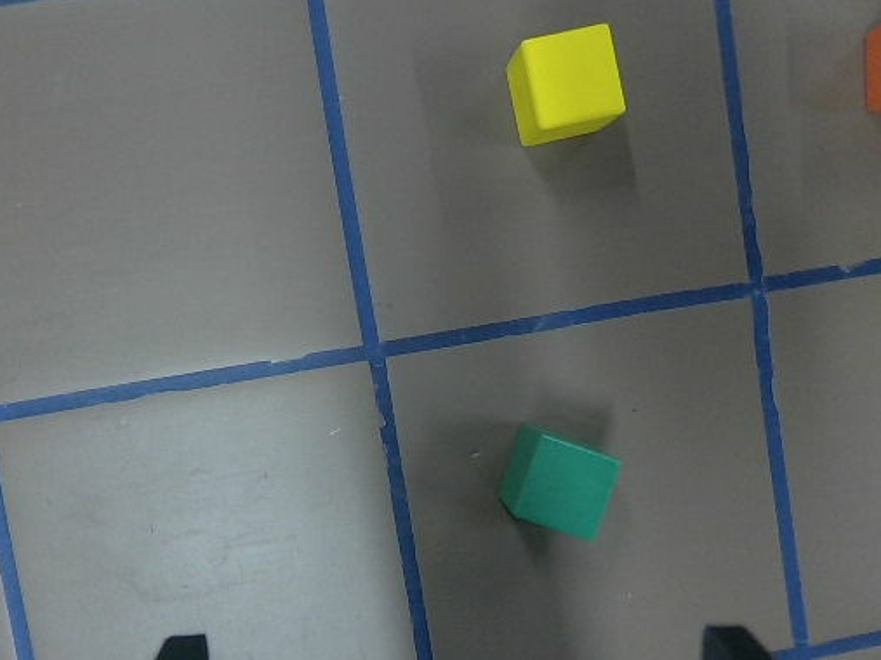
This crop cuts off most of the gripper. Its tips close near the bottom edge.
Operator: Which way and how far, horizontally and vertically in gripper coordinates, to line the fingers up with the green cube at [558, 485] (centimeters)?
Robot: right by 8 centimeters, down by 4 centimeters
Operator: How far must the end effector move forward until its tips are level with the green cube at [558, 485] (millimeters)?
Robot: about 283 millimeters
